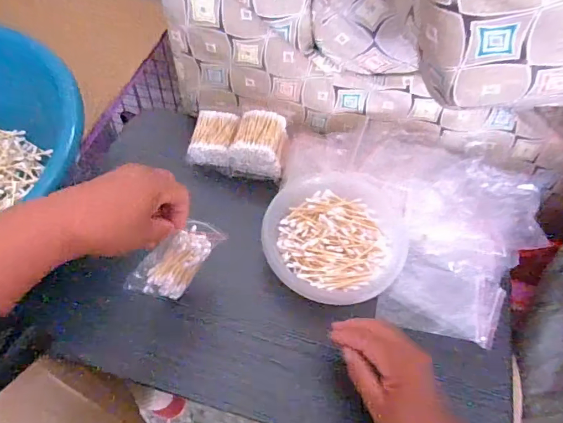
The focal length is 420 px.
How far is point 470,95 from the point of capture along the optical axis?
0.383m

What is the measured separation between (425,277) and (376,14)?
0.318 meters

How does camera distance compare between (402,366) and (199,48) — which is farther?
(199,48)

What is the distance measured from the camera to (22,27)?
0.927m

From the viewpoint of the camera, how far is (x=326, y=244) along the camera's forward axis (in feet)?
1.656

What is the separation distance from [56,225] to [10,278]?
1.87 inches

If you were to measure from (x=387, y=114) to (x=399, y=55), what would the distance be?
0.309ft

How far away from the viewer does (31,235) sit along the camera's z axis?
0.296 meters

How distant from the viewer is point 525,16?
0.302 meters

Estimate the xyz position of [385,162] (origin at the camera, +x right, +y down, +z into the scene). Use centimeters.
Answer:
(13.8, -6.5, 56.0)

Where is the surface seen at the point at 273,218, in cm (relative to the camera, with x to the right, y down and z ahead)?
(-1.0, 0.9, 51.2)

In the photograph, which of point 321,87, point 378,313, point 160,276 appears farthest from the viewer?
point 321,87

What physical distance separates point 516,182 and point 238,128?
386 mm

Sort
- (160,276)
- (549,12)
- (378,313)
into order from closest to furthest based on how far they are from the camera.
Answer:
(549,12), (160,276), (378,313)

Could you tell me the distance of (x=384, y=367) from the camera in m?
0.471

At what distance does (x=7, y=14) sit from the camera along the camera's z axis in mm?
902

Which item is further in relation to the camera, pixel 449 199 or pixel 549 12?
pixel 449 199

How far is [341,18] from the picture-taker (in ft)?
1.620

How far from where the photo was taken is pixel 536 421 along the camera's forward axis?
2.088ft

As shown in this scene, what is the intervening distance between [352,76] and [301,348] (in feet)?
1.179

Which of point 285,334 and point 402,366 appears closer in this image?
point 402,366

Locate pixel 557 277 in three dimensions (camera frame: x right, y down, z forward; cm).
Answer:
(41.6, 9.9, 63.5)

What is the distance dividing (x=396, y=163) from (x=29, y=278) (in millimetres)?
435
